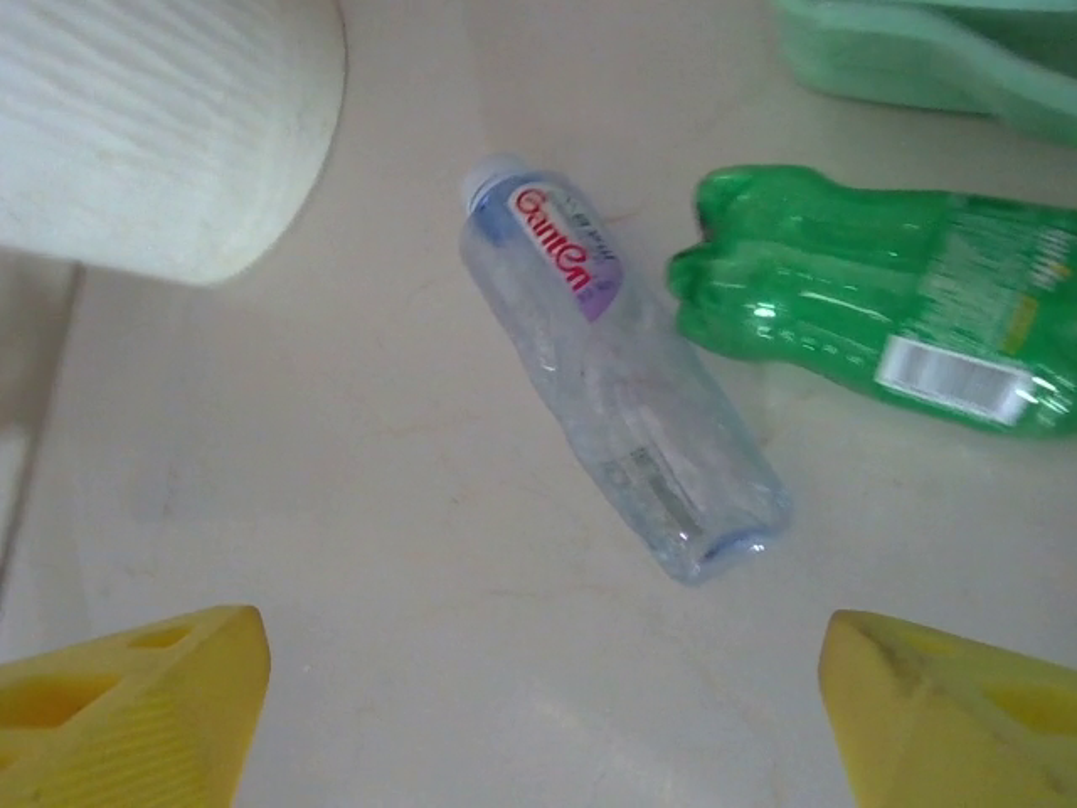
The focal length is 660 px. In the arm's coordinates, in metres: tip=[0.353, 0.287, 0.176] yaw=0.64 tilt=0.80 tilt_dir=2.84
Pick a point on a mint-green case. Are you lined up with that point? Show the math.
Mint-green case: pixel (993, 58)
Spot straight below the gripper: (781, 564)
Offset right in the picture ≈ 0.069 m
Offset up in the picture ≈ 0.131 m
Picture right, in the arm's axes = (cos(yaw), sin(yaw)) = (cos(0.64), sin(0.64)) = (0.802, 0.597)
Picture up, in the arm's axes = (-sin(yaw), cos(yaw)) = (-0.597, 0.802)
Move = offset right · picture right + offset up · picture up = 0.069 · (0.802, 0.597) + 0.131 · (-0.597, 0.802) = (-0.023, 0.146) m
Goal = tip + move = (0.353, 0.287) + (-0.023, 0.146) = (0.330, 0.433) m
Length of the move = √((-0.023)² + 0.146²) = 0.148 m
Lined up (within 0.02 m)? 0.148 ≥ 0.02, so no
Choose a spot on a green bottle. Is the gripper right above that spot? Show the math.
Green bottle: pixel (929, 302)
Spot straight below the gripper: (781, 564)
Offset right in the picture ≈ 0.051 m
Offset up in the picture ≈ 0.070 m
Picture right, in the arm's axes = (cos(yaw), sin(yaw)) = (cos(0.64), sin(0.64)) = (0.802, 0.597)
Picture up, in the arm's axes = (-sin(yaw), cos(yaw)) = (-0.597, 0.802)
Move = offset right · picture right + offset up · picture up = 0.051 · (0.802, 0.597) + 0.070 · (-0.597, 0.802) = (-0.001, 0.087) m
Goal = tip + move = (0.353, 0.287) + (-0.001, 0.087) = (0.352, 0.374) m
Length of the move = √((-0.001)² + 0.087²) = 0.087 m
Lined up (within 0.02 m)? 0.087 ≥ 0.02, so no
